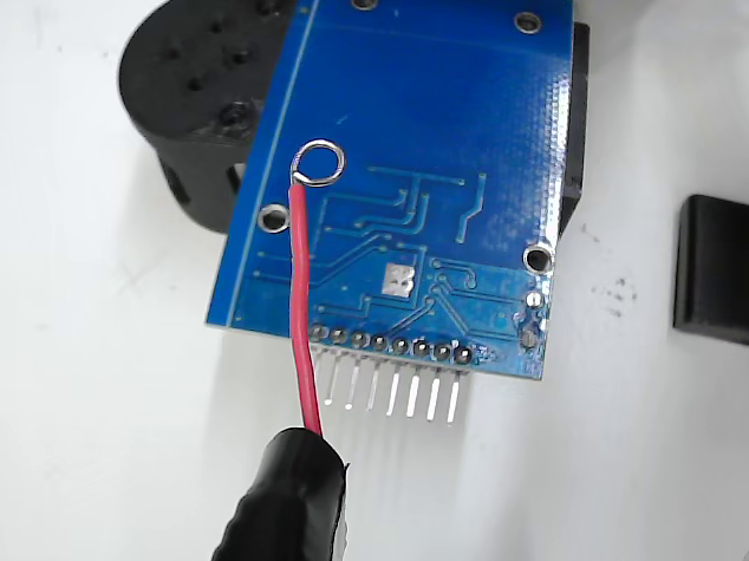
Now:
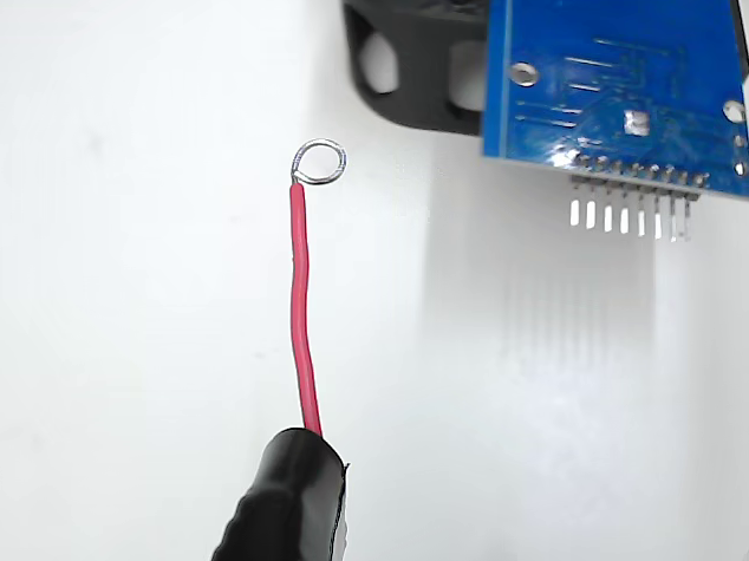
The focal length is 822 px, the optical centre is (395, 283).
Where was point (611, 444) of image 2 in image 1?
out of view
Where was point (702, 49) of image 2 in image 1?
[512, 174]
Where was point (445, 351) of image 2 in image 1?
[229, 483]
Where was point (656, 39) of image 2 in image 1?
[451, 164]
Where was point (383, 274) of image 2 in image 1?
[175, 397]
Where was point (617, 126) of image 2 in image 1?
[373, 285]
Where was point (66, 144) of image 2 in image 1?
out of view
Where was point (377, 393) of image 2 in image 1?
[161, 518]
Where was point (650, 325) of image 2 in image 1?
[454, 472]
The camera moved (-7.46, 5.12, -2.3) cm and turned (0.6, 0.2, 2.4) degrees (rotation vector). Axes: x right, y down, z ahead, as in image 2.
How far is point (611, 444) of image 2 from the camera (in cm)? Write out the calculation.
Match in image 1: out of view, so can't triangulate
Depth: about 28.1 cm
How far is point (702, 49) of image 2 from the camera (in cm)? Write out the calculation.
Match in image 1: (512, 174)
Lens distortion: too large to triangulate
Depth: about 25.0 cm
